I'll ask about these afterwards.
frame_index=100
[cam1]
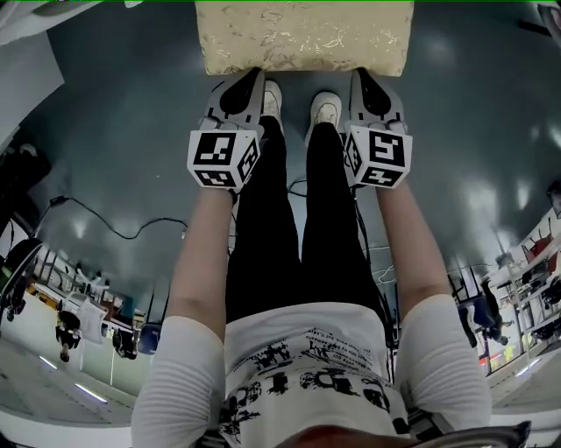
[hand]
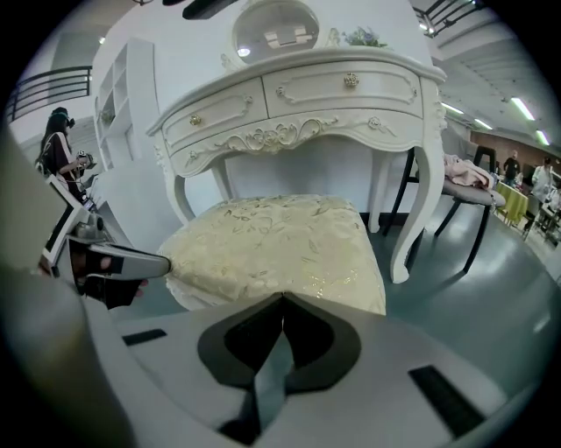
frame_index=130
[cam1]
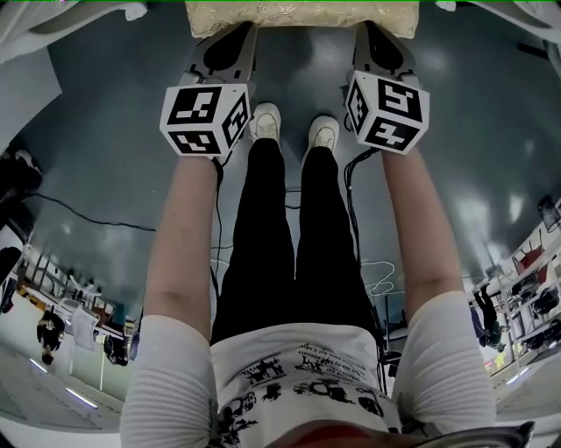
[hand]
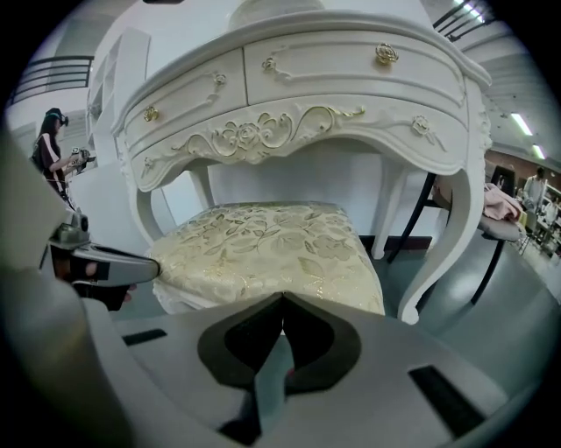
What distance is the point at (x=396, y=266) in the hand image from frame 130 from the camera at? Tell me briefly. Somewhere near 670mm.
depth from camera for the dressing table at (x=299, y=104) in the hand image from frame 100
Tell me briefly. Maybe 244mm.
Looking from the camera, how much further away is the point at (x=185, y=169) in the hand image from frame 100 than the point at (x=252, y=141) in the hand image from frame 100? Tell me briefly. Roughly 64mm.
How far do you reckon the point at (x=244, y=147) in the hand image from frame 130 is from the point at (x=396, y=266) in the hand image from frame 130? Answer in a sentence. That's roughly 1002mm.
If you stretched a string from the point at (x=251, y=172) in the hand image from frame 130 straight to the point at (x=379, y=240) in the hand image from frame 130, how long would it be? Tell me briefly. Estimated: 795mm.
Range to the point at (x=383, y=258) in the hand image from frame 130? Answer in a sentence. The depth is 733mm.
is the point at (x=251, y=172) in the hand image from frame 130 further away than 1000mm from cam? No.
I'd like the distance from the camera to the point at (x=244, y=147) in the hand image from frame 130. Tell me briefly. About 187mm.
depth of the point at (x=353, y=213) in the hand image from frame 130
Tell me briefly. 653mm, roughly.
